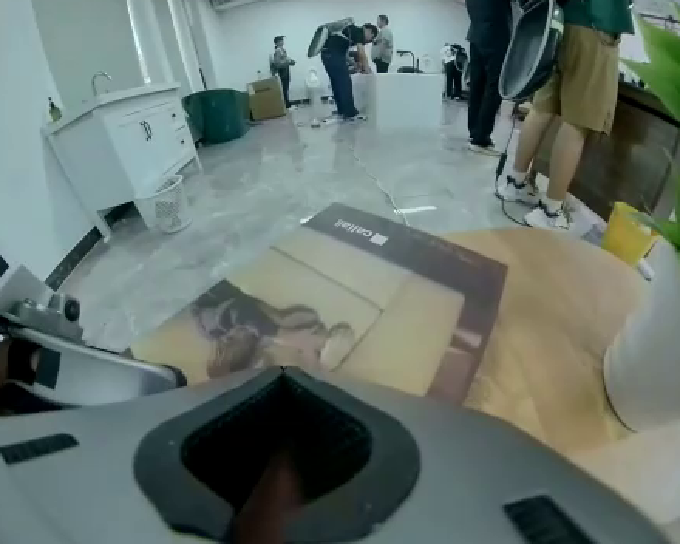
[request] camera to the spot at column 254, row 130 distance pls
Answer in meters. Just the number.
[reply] 2.756
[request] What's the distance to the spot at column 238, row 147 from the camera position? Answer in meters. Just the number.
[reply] 2.139
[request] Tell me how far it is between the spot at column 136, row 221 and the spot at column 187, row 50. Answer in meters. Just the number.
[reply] 3.145
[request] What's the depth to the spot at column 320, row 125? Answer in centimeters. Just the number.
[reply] 252.6
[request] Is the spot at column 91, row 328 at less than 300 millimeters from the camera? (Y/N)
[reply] N.
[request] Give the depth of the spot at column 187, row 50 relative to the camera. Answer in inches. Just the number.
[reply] 80.3
